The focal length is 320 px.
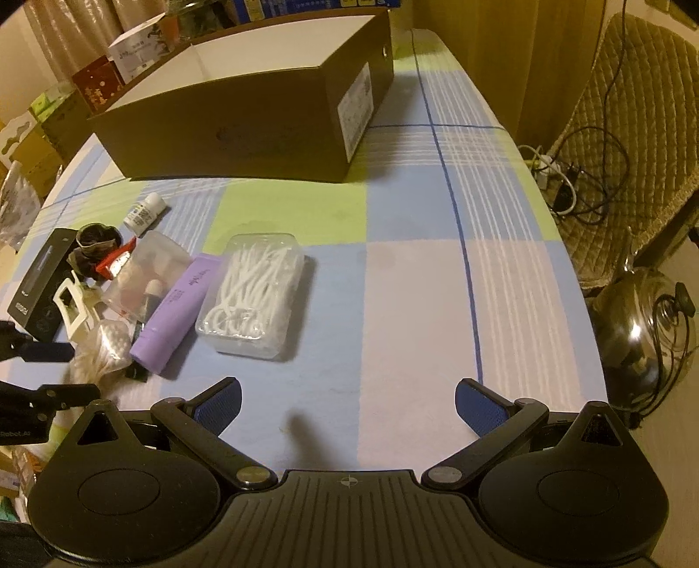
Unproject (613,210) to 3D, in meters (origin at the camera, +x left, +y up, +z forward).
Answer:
(-0.596, 0.208, 0.536)

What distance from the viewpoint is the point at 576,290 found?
0.681ft

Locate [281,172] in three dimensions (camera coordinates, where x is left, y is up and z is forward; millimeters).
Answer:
(66, 128, 300)

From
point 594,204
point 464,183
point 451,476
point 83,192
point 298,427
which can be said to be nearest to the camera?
point 451,476

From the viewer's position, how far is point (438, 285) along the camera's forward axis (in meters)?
0.227

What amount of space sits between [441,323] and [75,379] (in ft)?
0.962

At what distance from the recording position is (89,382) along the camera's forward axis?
20.1 centimetres

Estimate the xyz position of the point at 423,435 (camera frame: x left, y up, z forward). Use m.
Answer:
(-0.044, -0.078, 0.178)

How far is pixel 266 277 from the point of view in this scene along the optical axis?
0.706 feet

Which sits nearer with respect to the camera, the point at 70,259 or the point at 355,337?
the point at 355,337

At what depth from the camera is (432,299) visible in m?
0.222

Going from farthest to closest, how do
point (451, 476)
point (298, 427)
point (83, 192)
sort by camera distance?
point (83, 192) > point (298, 427) > point (451, 476)

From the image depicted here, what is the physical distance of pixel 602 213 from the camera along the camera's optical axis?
57.7 centimetres

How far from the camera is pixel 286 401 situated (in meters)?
0.199

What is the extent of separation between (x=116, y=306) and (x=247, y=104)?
19.8 centimetres

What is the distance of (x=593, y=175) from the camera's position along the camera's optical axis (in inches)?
22.98

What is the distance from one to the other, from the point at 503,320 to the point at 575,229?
62.1 cm

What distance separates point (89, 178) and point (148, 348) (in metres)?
0.460

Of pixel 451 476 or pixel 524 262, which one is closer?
pixel 451 476

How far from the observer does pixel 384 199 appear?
0.275 m

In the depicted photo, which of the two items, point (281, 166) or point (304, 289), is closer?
point (304, 289)

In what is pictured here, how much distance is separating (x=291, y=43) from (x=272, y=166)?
26.1 centimetres

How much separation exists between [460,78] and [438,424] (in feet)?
1.545
